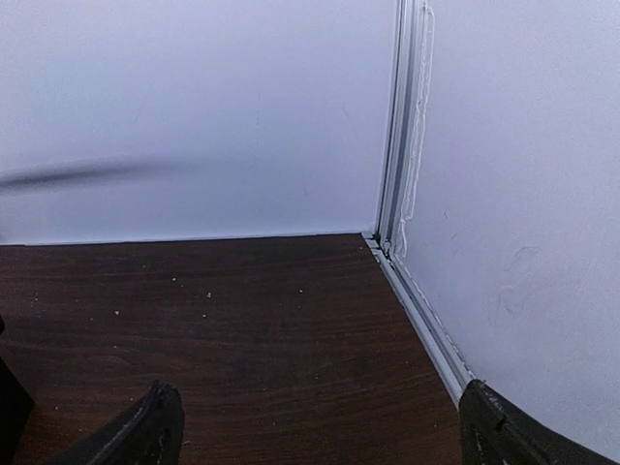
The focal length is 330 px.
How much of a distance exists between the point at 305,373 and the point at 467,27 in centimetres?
39.0

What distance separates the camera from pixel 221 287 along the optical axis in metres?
0.38

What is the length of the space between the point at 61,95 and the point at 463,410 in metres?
0.54

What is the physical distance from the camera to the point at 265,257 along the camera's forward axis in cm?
44.4

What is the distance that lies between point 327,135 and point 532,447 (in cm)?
42.8

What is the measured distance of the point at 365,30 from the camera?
37.8 cm

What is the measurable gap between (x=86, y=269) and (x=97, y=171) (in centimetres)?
14.0

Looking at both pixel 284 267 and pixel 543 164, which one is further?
pixel 284 267

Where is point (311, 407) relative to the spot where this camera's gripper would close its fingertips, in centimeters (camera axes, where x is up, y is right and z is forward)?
(-9.3, -0.5, 15.6)

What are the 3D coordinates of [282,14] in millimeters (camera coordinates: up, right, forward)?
(275, -41, 355)

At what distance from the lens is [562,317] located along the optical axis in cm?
19.5

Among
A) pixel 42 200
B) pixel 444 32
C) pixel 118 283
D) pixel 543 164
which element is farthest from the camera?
pixel 42 200

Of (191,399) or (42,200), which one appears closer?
(191,399)

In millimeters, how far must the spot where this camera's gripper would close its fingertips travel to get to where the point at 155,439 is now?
51

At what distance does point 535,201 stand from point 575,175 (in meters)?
0.05

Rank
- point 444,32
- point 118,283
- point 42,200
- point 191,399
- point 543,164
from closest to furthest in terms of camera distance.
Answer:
1. point 543,164
2. point 191,399
3. point 444,32
4. point 118,283
5. point 42,200

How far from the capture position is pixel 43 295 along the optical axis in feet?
1.05

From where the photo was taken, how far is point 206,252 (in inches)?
17.54

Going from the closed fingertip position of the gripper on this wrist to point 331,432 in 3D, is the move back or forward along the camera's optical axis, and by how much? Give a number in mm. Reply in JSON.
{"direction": "forward", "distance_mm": 134}

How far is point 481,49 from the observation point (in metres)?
0.27

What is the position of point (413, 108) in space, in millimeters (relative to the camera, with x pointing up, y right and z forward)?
(162, 130, 403)

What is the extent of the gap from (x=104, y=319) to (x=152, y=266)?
0.11m

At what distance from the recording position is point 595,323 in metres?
0.16

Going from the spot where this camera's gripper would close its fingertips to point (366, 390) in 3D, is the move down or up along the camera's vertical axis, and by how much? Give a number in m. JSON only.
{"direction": "down", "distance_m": 0.086}

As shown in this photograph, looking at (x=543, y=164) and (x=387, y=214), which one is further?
(x=387, y=214)

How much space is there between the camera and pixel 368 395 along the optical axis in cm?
25.8

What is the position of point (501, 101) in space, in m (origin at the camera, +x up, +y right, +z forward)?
(0.120, 0.173, 0.255)
